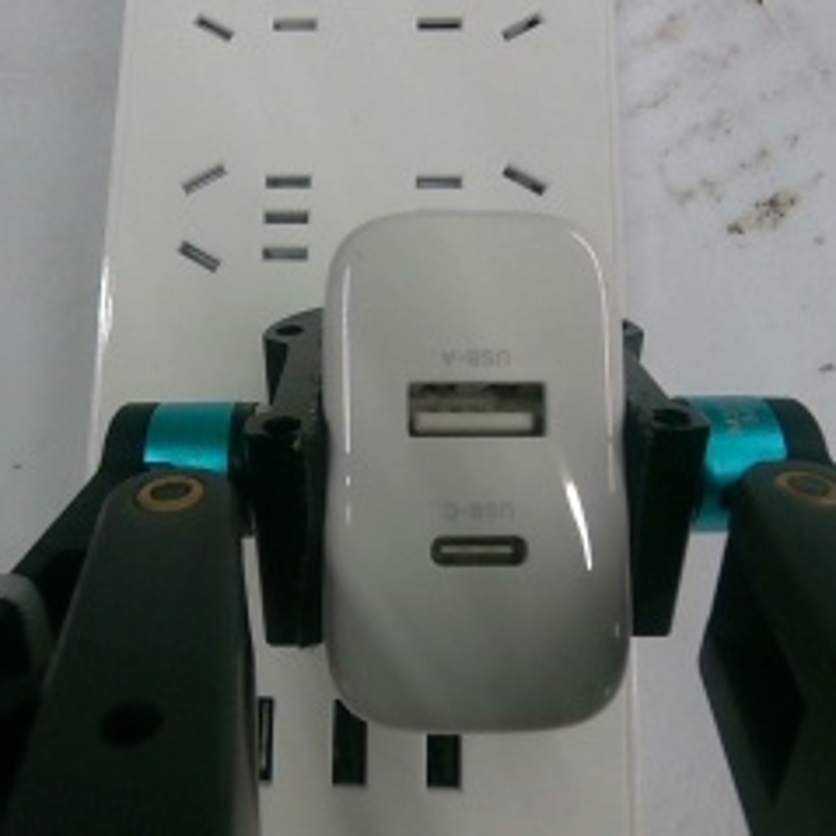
Pushing the power strip near [362, 103] to the white USB charger near [470, 470] moves it, in depth from the camera, closer
Sliding the white USB charger near [470, 470] over to the power strip near [362, 103] would move it in the image in this vertical direction: up.
